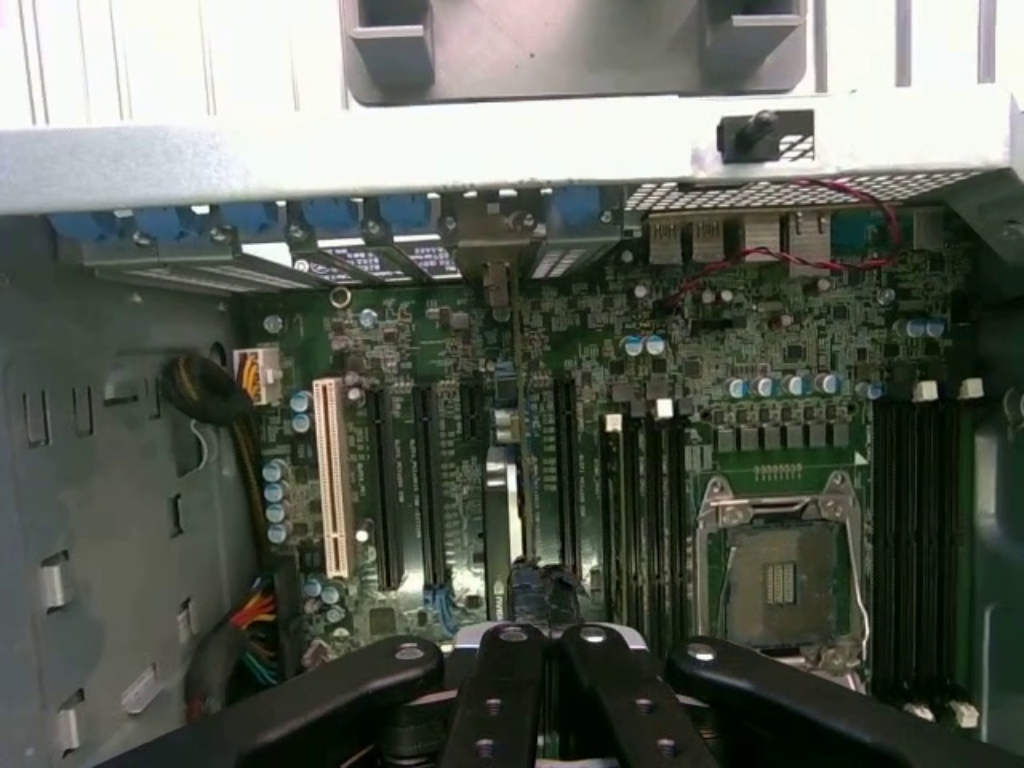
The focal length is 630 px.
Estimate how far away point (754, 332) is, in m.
0.28
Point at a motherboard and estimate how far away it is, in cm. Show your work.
Position in the image: (692, 448)
Opposite edges: (262, 424), (962, 458)
Size in the image = √((962 − 262)² + (458 − 424)²) = 701 px
Real size ≈ 31.3 cm
Depth = focal length × real size / size in the image = 630 × 31.3 / 701 = 28.1 cm
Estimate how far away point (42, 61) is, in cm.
28.8
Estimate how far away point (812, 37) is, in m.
0.29
